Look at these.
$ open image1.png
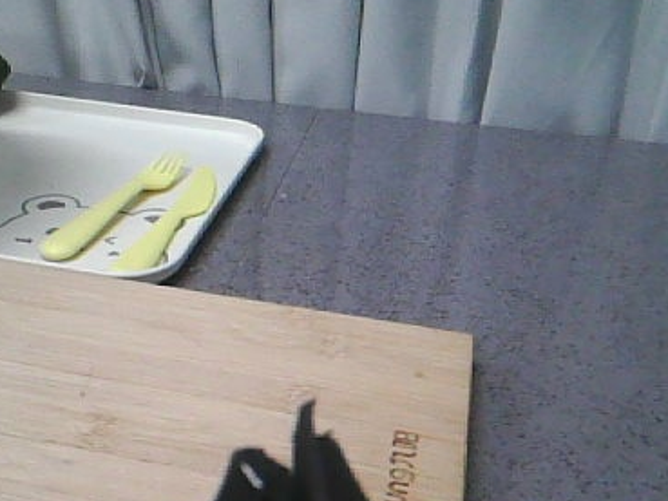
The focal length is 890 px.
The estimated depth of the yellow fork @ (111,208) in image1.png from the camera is 54 centimeters.
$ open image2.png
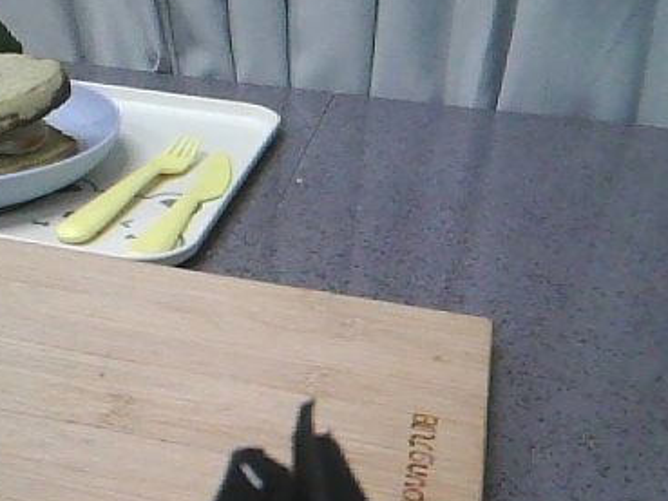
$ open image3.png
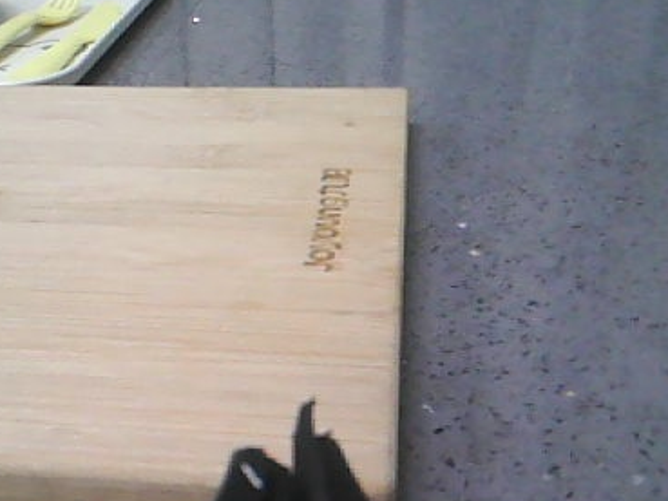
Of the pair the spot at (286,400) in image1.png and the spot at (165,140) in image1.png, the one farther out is the spot at (165,140) in image1.png.
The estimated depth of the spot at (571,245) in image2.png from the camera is 55 centimeters.
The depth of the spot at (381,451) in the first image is 35 centimeters.
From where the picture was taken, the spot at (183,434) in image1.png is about 35 centimeters away.
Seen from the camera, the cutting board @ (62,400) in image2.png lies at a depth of 35 centimeters.
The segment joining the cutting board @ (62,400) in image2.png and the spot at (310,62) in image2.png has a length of 48 centimeters.
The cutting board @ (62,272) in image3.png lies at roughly 26 centimeters from the camera.
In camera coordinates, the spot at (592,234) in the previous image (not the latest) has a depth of 57 centimeters.
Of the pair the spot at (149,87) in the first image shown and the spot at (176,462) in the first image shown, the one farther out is the spot at (149,87) in the first image shown.
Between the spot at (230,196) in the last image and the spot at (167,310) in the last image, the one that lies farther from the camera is the spot at (230,196) in the last image.
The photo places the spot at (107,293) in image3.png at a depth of 25 centimeters.
